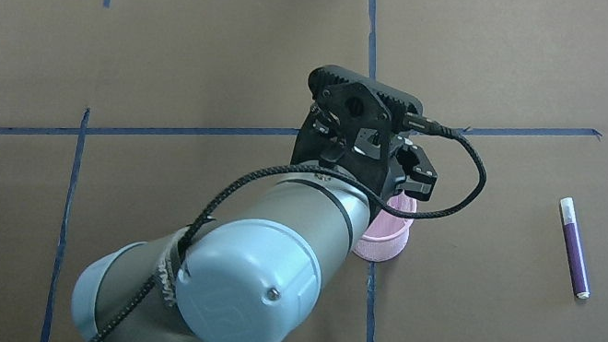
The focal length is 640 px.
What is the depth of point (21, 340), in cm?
79.3
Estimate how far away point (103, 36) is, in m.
0.945
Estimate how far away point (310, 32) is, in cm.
95.3
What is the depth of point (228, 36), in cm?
95.0
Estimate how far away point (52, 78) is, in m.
0.927
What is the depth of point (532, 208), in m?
0.859
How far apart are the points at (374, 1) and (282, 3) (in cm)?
13.9
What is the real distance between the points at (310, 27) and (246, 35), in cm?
9.6
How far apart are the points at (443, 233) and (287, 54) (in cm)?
35.1
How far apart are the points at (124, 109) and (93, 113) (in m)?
0.043
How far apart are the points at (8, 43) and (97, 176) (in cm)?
26.6
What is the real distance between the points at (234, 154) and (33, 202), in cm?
27.0
